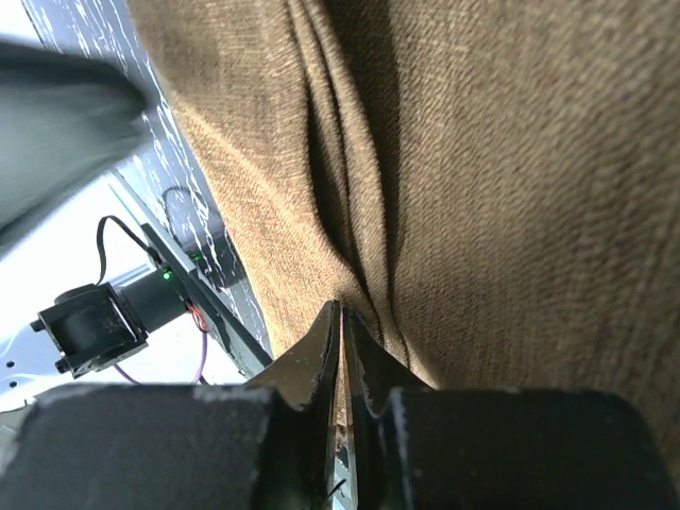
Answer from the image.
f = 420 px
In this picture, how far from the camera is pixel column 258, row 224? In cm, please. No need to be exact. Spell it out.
fourteen centimetres
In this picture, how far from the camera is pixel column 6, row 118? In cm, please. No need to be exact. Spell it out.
eight centimetres
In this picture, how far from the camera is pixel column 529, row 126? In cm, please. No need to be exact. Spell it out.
six centimetres
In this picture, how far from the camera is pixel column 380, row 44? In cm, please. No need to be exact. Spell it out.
eight centimetres
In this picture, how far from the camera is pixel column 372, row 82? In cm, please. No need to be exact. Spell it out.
nine centimetres
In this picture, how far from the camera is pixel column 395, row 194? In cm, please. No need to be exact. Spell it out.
ten centimetres
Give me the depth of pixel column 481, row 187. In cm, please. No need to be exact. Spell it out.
eight centimetres
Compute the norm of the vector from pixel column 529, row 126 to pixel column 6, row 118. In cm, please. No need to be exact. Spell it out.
ten centimetres
